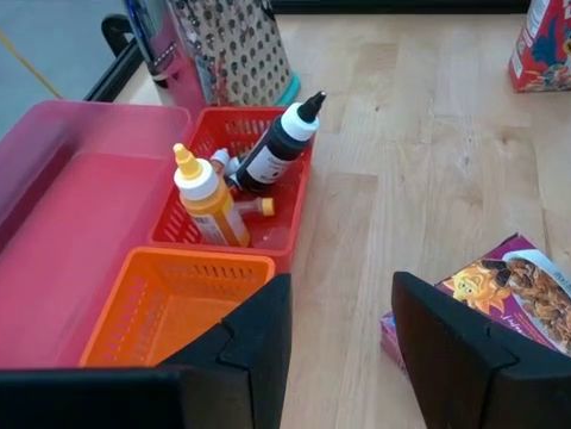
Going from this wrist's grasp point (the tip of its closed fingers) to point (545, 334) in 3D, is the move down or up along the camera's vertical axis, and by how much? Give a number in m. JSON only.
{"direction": "down", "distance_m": 0.050}

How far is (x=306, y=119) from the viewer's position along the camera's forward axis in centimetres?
29.3

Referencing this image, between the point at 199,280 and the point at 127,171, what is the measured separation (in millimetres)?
186

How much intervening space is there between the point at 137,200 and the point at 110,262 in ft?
0.225

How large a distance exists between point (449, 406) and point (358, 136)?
0.345 metres

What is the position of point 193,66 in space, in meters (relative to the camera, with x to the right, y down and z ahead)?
(-0.081, -0.131, 0.344)

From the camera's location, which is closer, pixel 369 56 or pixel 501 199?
pixel 501 199

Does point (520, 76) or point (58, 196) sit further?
point (58, 196)

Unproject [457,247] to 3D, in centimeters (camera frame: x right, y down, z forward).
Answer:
(14.0, 2.7, 30.5)

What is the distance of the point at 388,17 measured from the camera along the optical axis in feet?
1.669

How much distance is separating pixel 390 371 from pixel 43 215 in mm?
366

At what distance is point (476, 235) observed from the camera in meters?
0.308

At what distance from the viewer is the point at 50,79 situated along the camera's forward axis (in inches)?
83.94

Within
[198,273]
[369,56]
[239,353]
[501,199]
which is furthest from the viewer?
[369,56]

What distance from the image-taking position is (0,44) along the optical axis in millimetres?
2434

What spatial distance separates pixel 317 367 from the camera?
272 mm

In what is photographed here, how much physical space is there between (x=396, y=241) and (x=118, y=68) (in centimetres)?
42.4

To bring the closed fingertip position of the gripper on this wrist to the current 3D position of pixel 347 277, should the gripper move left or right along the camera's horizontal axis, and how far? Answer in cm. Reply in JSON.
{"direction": "right", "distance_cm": 3.5}

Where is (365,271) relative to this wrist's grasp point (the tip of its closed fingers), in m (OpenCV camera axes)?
(0.049, 0.025, 0.199)

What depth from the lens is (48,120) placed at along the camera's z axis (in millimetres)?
407

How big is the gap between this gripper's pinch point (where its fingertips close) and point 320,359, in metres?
0.186

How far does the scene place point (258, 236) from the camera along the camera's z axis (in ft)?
1.123

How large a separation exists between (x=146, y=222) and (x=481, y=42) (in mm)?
426

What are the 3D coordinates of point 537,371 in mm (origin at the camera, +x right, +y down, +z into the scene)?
(37, 23, 55)

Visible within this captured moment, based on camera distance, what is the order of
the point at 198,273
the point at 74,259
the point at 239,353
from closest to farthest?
the point at 239,353, the point at 198,273, the point at 74,259

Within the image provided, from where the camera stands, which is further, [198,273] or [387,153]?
[387,153]

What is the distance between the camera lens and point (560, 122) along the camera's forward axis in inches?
14.13
